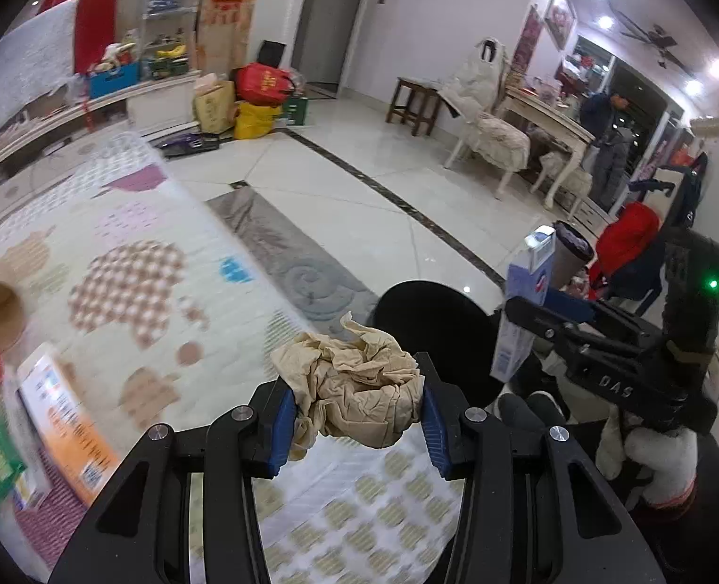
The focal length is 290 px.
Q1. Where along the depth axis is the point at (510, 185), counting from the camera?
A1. about 2.119 m

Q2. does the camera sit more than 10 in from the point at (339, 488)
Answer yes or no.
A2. no

